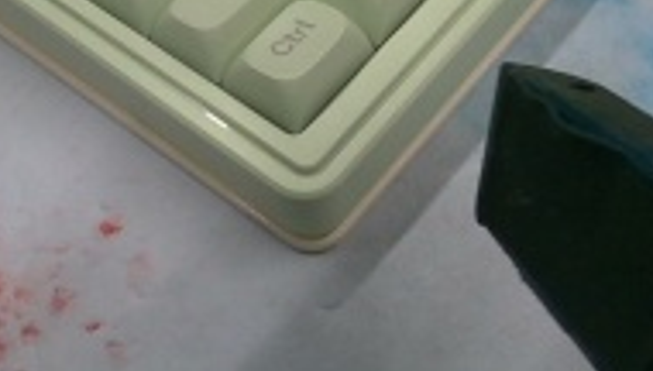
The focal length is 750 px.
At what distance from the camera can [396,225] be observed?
0.478 feet

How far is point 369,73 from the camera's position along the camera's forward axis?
136mm

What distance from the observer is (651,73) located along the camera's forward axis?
6.18 inches

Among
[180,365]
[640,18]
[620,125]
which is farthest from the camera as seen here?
[640,18]

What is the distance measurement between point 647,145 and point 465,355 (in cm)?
5.7

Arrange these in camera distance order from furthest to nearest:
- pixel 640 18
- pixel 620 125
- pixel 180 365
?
pixel 640 18, pixel 180 365, pixel 620 125

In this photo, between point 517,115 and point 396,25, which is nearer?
point 517,115

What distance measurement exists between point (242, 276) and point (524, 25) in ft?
0.255

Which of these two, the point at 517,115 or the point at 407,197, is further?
the point at 407,197

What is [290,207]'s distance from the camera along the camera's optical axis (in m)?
0.133

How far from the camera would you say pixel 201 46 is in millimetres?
134

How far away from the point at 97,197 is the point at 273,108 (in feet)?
0.155

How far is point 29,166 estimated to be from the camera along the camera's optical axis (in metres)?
0.158

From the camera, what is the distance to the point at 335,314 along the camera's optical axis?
5.45 inches

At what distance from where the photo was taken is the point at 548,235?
0.334ft

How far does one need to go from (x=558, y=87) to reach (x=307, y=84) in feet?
0.142

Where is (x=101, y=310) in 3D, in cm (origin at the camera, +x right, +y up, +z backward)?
(-4.4, -2.5, -14.1)

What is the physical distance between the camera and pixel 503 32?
154mm

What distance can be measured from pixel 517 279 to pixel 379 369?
0.029 m

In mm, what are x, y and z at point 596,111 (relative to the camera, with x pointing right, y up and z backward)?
(32, 9, -96)

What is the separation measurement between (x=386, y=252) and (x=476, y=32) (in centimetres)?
4.4

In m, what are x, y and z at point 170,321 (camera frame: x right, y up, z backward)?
(-0.030, -0.026, -0.140)

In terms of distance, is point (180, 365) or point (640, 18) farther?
point (640, 18)
